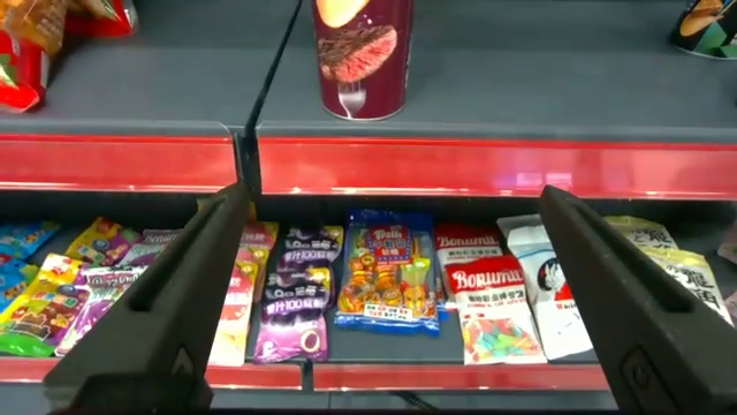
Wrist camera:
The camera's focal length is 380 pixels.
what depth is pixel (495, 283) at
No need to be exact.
61 centimeters.

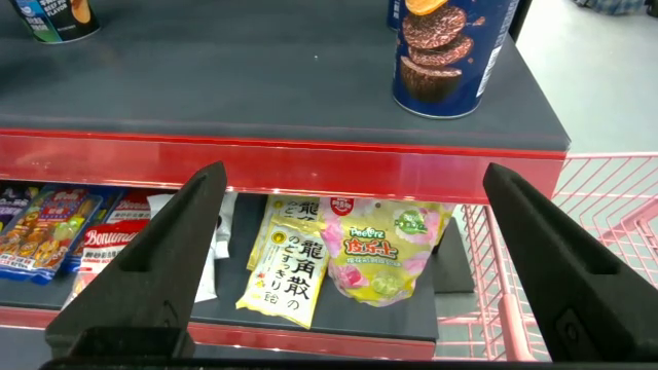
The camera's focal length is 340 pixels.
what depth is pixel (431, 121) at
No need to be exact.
23 centimeters.

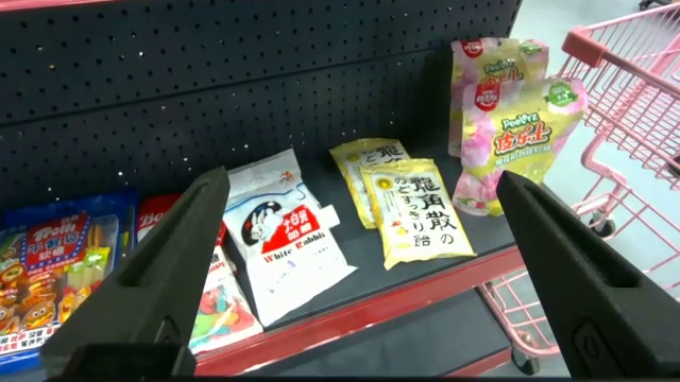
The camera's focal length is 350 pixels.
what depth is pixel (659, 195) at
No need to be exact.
138 centimeters.

